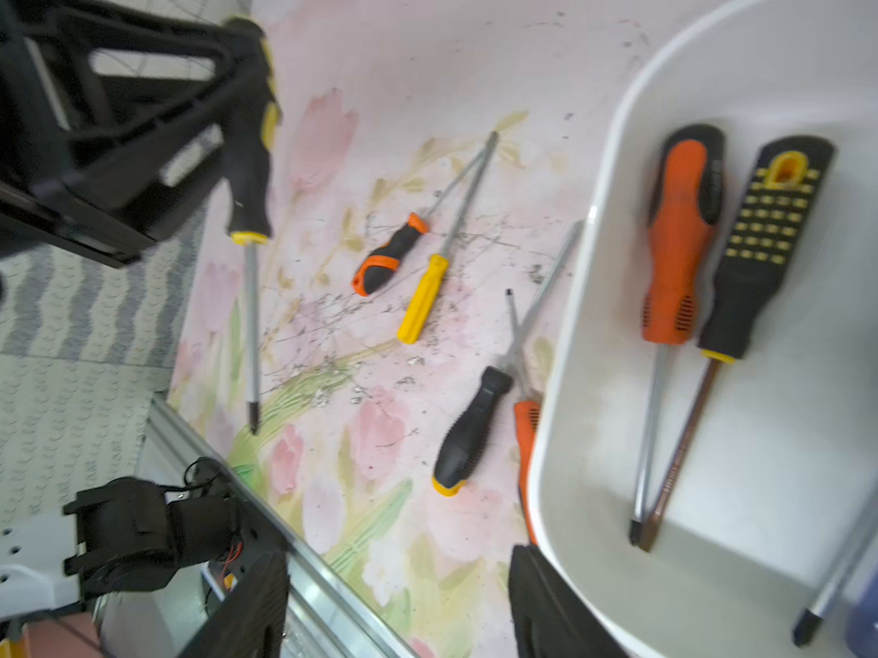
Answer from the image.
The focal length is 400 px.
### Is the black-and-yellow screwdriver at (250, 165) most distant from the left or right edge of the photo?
right

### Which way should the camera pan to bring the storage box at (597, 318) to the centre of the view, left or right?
right

